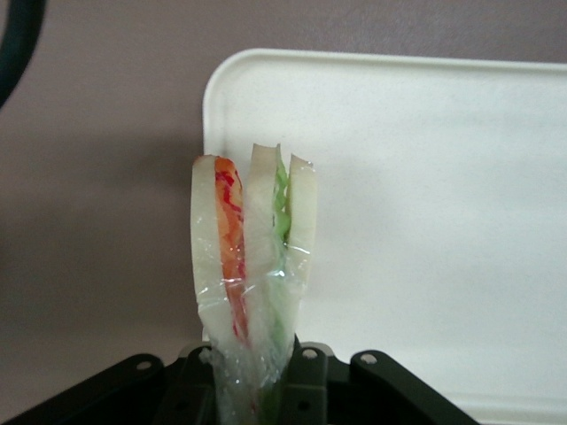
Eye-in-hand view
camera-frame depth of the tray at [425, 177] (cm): 22.4
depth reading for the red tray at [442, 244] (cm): not visible
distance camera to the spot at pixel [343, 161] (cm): 22.1
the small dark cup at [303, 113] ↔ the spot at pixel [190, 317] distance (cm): can't see any small dark cup
